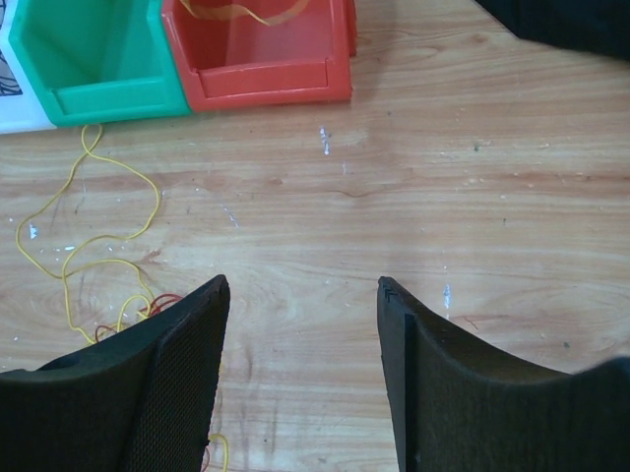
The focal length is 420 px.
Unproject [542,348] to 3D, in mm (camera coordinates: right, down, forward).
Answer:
(134, 66, 245)

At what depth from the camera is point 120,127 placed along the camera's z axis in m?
0.361

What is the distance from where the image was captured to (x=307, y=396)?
268 millimetres

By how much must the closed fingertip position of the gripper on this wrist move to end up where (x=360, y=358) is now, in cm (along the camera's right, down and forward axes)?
(3.3, 5.9, 11.7)

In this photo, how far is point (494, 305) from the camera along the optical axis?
0.257 meters

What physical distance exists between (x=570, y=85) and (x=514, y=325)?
16.9 centimetres

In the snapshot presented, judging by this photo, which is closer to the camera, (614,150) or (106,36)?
(614,150)

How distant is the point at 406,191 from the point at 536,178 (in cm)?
8.4

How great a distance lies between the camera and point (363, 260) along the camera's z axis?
0.929 ft

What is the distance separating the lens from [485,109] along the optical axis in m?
0.292

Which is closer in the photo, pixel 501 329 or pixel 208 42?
pixel 501 329

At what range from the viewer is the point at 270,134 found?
1.070 feet

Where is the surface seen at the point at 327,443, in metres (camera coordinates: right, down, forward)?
(0.008, 0.127, 0.258)

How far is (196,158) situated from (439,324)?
279mm

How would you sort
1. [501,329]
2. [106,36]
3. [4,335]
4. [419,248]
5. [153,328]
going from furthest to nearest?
[106,36]
[4,335]
[419,248]
[501,329]
[153,328]

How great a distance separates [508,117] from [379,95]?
3.62 inches

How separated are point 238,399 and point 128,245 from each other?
147 millimetres

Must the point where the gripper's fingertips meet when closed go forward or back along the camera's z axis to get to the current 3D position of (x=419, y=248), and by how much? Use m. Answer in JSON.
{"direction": "forward", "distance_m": 0.127}

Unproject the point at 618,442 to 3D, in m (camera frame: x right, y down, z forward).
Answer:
(0.025, 0.017, 0.035)

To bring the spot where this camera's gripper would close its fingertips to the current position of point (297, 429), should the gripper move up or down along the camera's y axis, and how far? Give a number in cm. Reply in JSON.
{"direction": "down", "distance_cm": 10.2}

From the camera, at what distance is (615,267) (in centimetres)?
24.7

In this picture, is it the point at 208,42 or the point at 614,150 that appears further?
the point at 208,42

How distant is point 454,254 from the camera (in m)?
0.271

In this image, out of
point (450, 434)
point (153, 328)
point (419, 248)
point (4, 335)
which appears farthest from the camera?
point (4, 335)

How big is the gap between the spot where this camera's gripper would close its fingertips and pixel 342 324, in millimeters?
133

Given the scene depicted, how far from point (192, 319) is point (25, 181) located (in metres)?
0.353

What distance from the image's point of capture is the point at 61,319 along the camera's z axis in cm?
32.4
